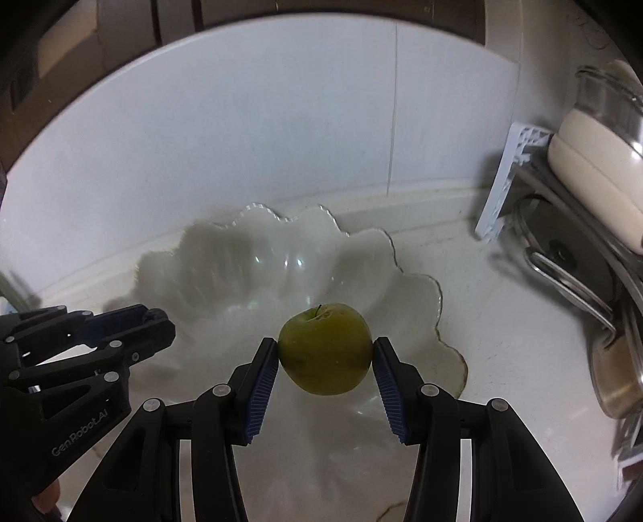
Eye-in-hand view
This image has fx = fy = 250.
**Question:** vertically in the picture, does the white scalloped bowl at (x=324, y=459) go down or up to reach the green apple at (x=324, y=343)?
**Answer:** up

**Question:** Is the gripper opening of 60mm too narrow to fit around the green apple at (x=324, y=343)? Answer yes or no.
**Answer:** no

